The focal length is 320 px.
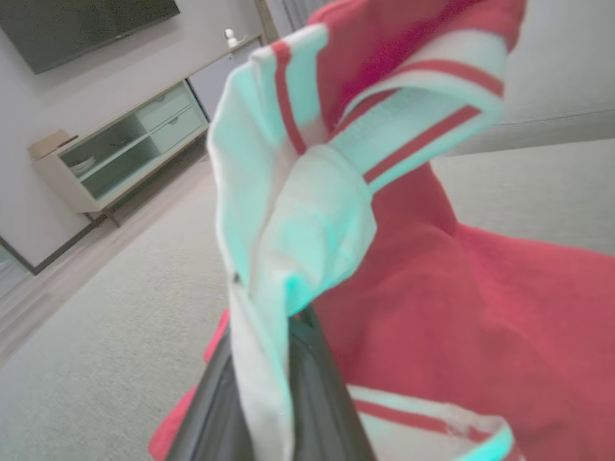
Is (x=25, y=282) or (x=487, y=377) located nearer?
(x=487, y=377)

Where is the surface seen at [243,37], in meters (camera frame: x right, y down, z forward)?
(-0.573, -1.720, 2.886)

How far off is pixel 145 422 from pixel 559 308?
0.784ft

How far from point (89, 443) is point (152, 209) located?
5.725ft

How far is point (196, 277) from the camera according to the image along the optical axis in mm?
298

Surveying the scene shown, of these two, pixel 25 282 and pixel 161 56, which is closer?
pixel 25 282

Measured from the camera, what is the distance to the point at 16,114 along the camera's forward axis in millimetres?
1590

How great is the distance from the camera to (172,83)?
202.1 centimetres

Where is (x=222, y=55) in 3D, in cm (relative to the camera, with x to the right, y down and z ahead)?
(-62.9, -129.1, 236.4)

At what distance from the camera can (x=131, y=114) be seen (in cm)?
184.0

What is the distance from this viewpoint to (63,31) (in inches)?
67.28

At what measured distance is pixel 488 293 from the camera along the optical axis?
15.9 centimetres

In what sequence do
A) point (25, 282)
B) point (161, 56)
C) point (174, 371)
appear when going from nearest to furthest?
point (174, 371) < point (25, 282) < point (161, 56)

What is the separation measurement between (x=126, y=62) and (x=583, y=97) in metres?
2.495

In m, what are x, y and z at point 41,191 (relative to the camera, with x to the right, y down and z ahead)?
(-1.558, -0.240, 1.692)

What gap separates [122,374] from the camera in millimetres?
231

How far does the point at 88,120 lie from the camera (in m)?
1.895

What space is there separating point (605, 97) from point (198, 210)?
504 mm

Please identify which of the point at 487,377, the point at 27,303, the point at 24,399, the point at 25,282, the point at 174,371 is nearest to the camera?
the point at 487,377

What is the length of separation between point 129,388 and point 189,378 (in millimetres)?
60

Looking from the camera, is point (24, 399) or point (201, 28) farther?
point (201, 28)

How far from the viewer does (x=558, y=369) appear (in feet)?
0.431

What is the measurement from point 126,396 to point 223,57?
2.599 meters
